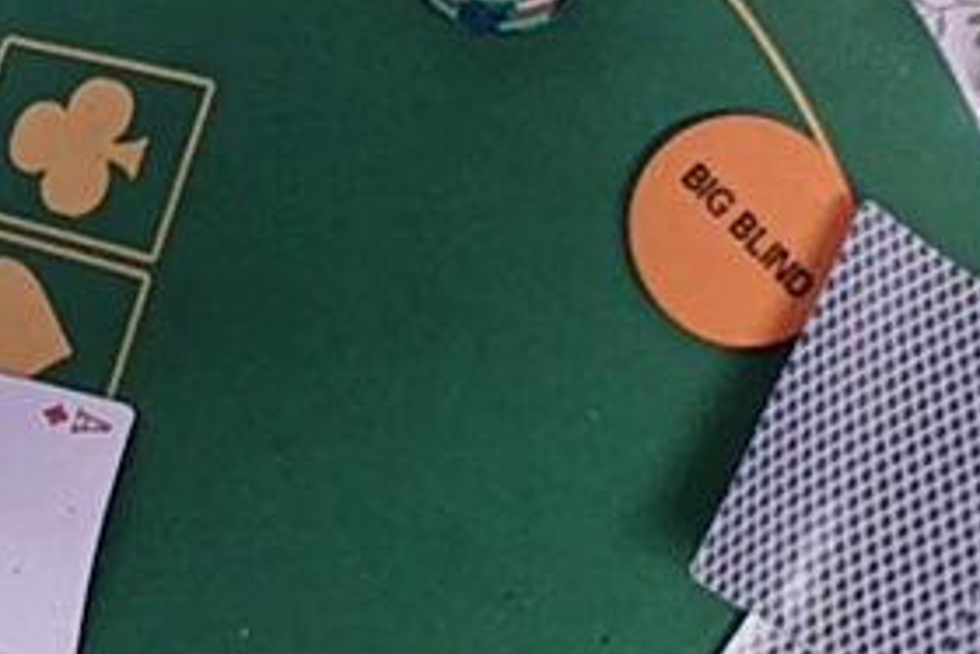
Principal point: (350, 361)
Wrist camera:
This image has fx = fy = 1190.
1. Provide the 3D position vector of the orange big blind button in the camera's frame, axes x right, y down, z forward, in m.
(0.079, -0.029, 0.235)
